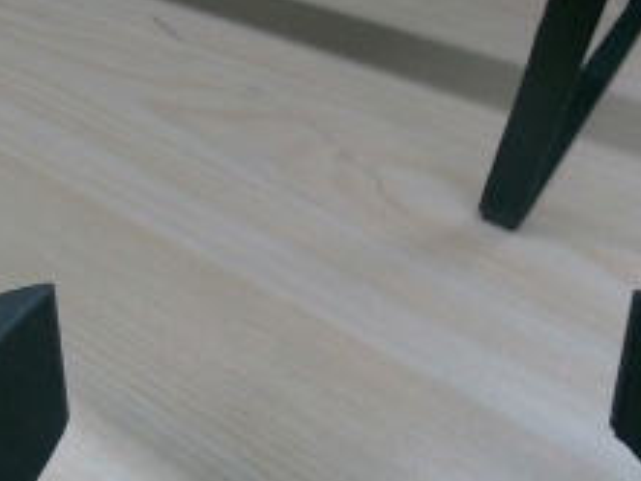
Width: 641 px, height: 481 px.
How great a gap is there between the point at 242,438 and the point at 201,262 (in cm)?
6.8

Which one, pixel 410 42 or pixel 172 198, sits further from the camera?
pixel 410 42

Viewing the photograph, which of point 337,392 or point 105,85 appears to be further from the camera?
point 105,85

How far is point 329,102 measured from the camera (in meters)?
0.29

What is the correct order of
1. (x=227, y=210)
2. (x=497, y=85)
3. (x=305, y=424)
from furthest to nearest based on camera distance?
1. (x=497, y=85)
2. (x=227, y=210)
3. (x=305, y=424)

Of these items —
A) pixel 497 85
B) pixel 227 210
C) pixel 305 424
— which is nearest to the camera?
pixel 305 424

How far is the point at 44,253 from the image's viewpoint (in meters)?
0.20

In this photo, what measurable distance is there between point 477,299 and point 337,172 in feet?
0.26

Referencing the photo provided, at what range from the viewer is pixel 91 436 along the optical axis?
0.508 ft

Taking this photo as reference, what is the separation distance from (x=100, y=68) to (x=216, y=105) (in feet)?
0.23

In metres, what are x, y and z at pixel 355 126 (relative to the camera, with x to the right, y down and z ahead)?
(0.015, -0.050, 0.279)

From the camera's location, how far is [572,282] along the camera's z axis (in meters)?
0.21

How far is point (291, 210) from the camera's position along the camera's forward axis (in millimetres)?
229

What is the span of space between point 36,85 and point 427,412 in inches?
9.38

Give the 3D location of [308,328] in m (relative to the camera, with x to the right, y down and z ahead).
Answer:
(-0.004, 0.026, 0.186)

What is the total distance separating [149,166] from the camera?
0.807 ft

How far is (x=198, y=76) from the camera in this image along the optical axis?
30.8 centimetres

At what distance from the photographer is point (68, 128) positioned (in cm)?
26.5

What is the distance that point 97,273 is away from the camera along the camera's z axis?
19.9 centimetres

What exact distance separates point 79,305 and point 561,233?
16.4 cm

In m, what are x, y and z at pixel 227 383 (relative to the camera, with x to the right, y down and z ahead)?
(-0.025, 0.039, 0.169)

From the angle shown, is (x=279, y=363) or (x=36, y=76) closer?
(x=279, y=363)

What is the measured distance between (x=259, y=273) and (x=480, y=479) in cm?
9.0
